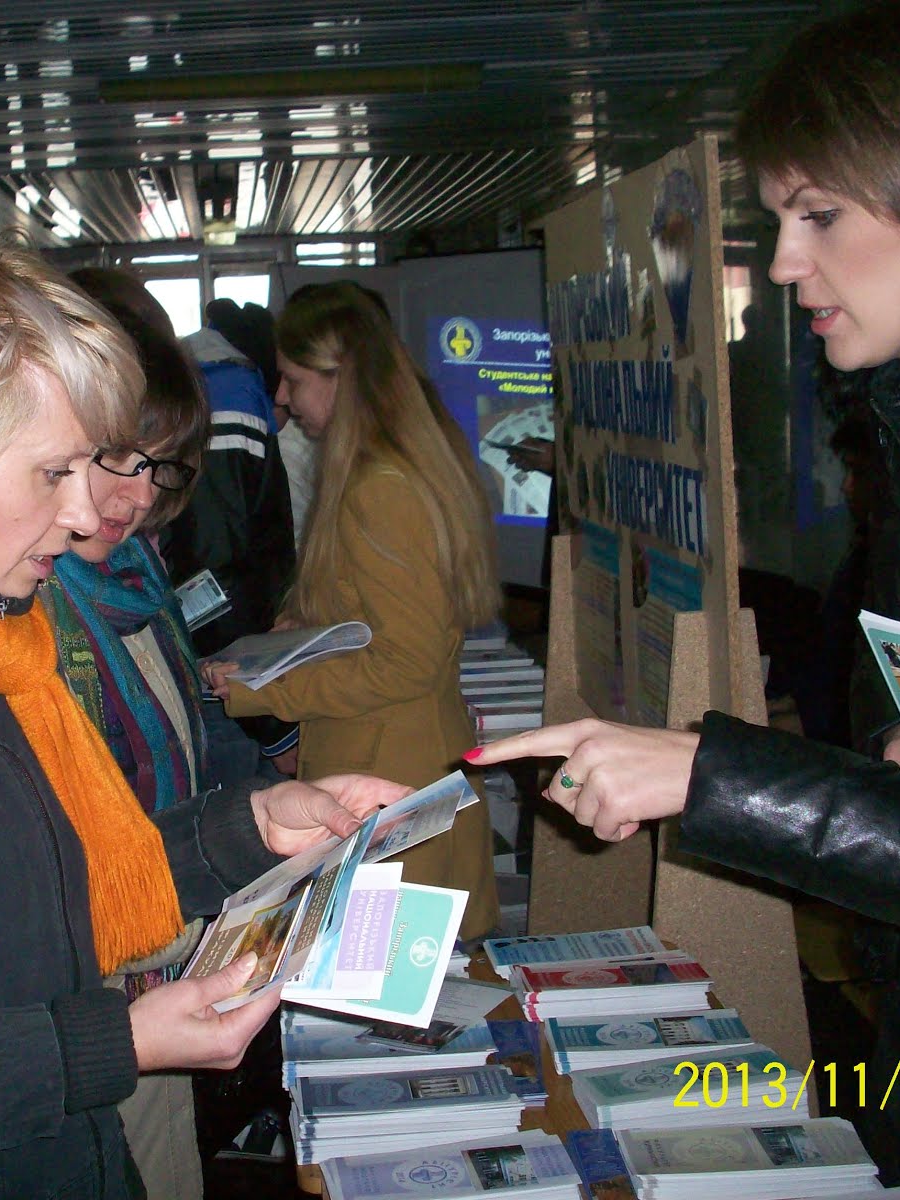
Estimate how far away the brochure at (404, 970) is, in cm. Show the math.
Edge pixels: (411, 883), (371, 1018)
Physical size ~ 14.2 cm
Size in pixels = sqrt((411 - 371)**2 + (1018 - 883)**2) = 141 px
Focal length ~ 1240 px
Distance from the camera = focal length * physical size / size in pixels = 1240 * 14.2 / 141 = 124.9 cm
